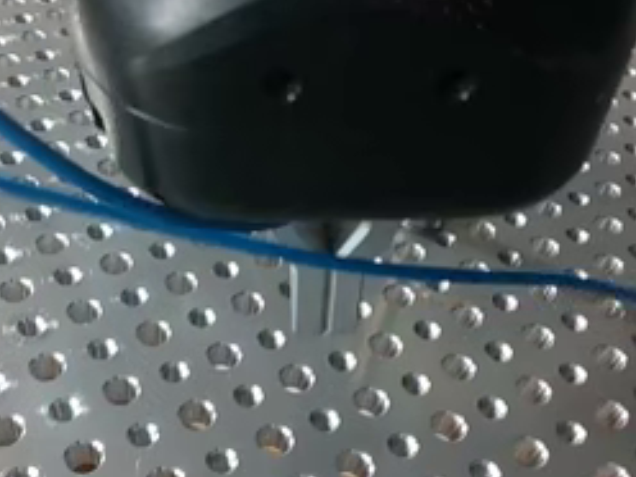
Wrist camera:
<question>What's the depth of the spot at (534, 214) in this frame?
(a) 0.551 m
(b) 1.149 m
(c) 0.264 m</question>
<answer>c</answer>
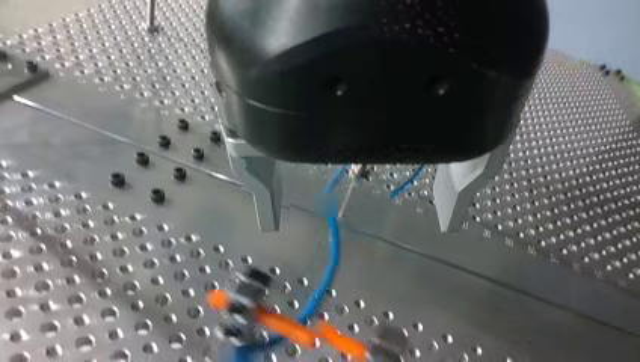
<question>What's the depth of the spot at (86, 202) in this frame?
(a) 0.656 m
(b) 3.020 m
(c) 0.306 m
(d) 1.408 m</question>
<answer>c</answer>
